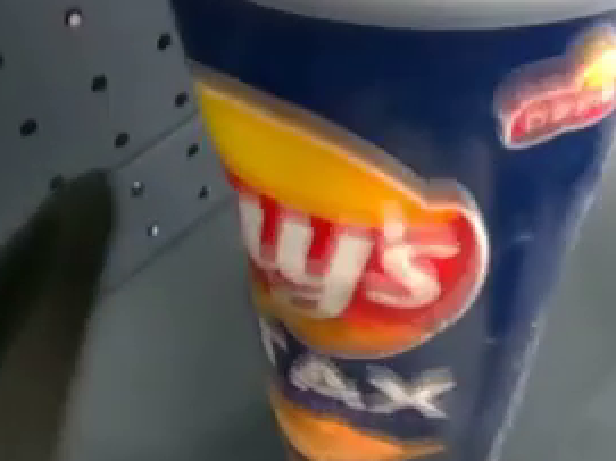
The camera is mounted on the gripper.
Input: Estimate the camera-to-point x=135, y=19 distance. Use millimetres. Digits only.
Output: 217
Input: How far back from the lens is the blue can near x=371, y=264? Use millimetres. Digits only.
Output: 91
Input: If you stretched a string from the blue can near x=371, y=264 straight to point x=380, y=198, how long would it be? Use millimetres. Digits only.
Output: 12
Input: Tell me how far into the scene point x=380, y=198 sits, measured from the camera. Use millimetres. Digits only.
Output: 82
